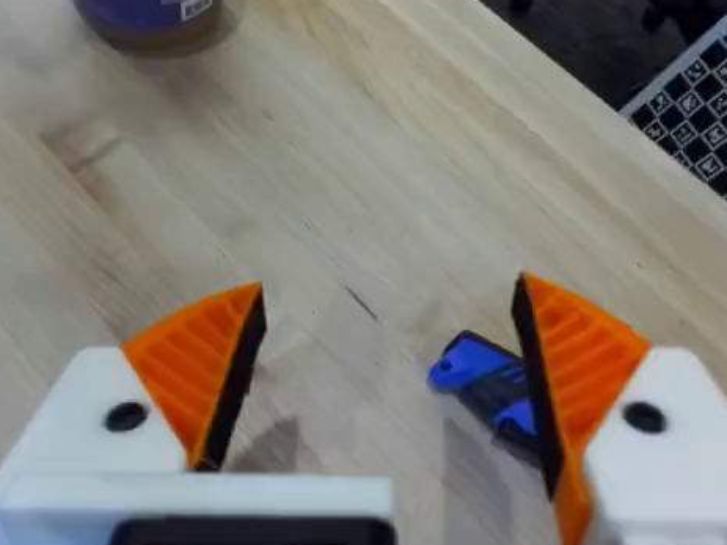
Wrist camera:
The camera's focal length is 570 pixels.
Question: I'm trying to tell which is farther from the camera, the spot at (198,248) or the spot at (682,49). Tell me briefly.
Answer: I'd go with the spot at (682,49).

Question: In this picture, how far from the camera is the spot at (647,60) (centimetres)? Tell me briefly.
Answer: Approximately 194.7 centimetres.

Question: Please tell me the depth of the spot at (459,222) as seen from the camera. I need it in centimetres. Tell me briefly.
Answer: The depth is 44.7 centimetres.

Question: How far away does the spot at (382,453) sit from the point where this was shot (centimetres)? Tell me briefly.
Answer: 36.2 centimetres, roughly.

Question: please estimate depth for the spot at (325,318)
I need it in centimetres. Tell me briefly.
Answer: Close to 39.5 centimetres.

